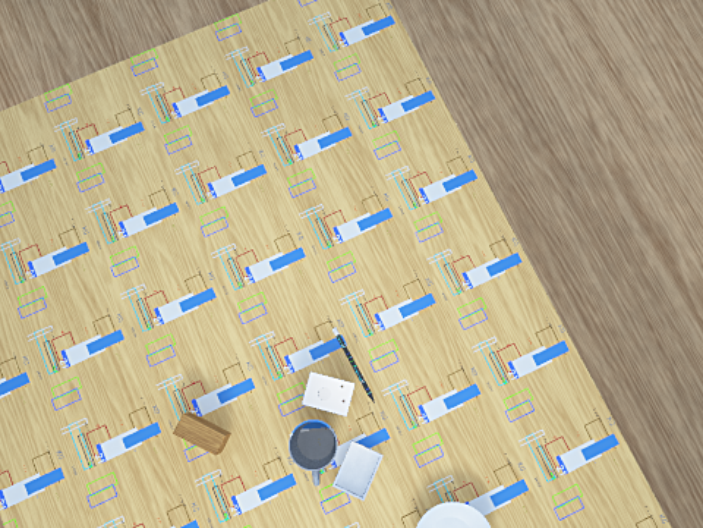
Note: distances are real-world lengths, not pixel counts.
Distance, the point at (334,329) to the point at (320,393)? ~0.116 m
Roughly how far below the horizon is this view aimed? ~79°
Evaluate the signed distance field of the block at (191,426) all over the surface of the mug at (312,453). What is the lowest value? ~0.108 m
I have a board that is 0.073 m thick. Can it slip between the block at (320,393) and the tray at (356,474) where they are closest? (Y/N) N
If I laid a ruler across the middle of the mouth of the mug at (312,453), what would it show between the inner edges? ~0.073 m
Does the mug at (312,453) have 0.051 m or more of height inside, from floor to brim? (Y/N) Y
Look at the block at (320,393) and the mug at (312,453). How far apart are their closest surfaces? ~0.017 m
